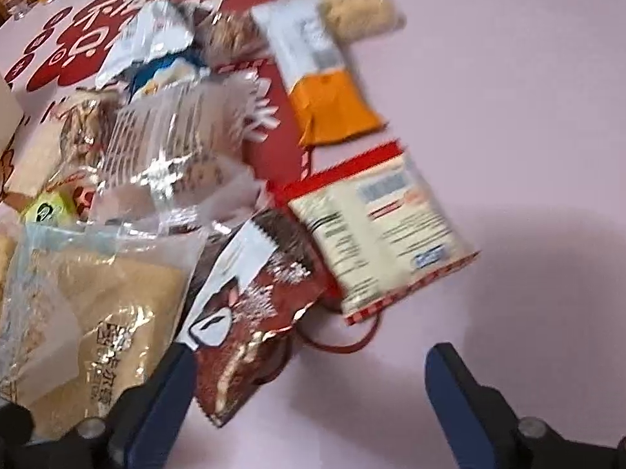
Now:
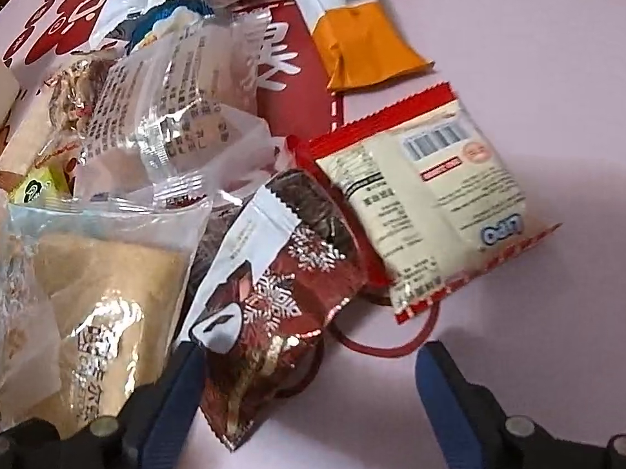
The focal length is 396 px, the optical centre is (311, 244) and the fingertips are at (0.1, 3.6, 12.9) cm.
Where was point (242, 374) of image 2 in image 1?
[230, 361]
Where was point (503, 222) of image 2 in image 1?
[430, 251]
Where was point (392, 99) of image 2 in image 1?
[351, 152]
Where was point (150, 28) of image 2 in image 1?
[152, 76]
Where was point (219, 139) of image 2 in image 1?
[215, 181]
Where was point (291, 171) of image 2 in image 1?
[270, 210]
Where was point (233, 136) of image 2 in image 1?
[226, 179]
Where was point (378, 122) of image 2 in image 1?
[340, 171]
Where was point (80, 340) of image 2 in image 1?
[99, 335]
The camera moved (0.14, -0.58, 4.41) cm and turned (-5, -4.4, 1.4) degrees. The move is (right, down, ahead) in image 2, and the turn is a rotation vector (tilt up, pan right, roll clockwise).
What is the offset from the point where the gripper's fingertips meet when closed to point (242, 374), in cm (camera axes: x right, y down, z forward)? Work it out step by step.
In image 1: (230, 361)
Lens distortion: small
With the camera's turn undone = (230, 361) rotated by (5, 4.4, -1.4) degrees = (265, 325)
Shift in y = 325 - 374 = -49 px
Pixels from centre = 325 - 244 = 81 px
Depth = (focal length * move down - pixels from centre * move ahead) / shift = (396 * (-0.58) - 81 * 4.41) / (-49) = (-229.68 - 357.21) / (-49) = -586.89 / (-49) = 12.0 cm
Right of the camera ~ -2.2 cm
Down from the camera ~ 4.2 cm
Offset = (right, down, depth) - fingertips = (-2.2, 4.2, 12.0) - (0.1, 3.6, 12.9) = (-2.3, 0.6, -0.9) cm
If I closed now, would that point be between the fingertips? maybe
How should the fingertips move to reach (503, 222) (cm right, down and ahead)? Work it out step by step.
In image 1: (430, 251)
Lens distortion: too large to triangulate
Estimated depth ~ 12.4 cm
Right of the camera ~ 6.6 cm
Down from the camera ~ -0.7 cm
Offset = (right, down, depth) - fingertips = (6.6, -0.7, 12.4) - (0.1, 3.6, 12.9) = (6.5, -4.3, -0.5) cm
If I closed now, would that point be between the fingertips? no
